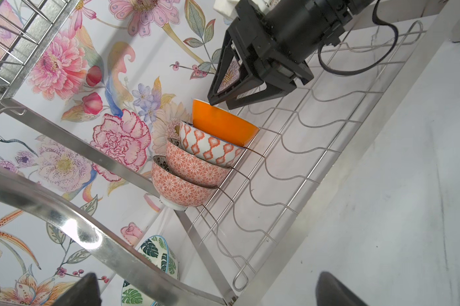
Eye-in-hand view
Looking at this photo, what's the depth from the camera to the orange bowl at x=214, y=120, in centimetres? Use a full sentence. The distance from the camera to the orange bowl at x=214, y=120 is 31.0 cm.
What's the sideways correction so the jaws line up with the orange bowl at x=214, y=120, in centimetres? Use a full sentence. Centering the tool tip on the orange bowl at x=214, y=120 calls for a sideways translation of 0.9 cm to the right.
